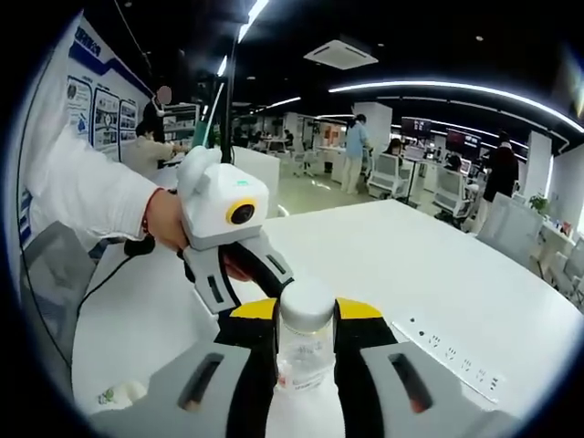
How far from the camera would you say the spot at pixel 387,252 is? A rough figure will do. Answer in a sentence.
Answer: From where the picture was taken, the spot at pixel 387,252 is about 0.46 m away.
In this picture, how far from the camera is the spot at pixel 461,205? A rough figure will do. Answer in a sentence.
Answer: The distance between the camera and the spot at pixel 461,205 comes out to 1.80 m.
What is the distance between the camera and the spot at pixel 258,119? A rough figure will do. Answer in a sentence.
Answer: Relative to the camera, the spot at pixel 258,119 sits at a depth of 4.97 m.
How far away does the spot at pixel 271,98 sit from the point where this was shot? A rough figure will do. Answer in a sentence.
Answer: Relative to the camera, the spot at pixel 271,98 sits at a depth of 4.79 m.
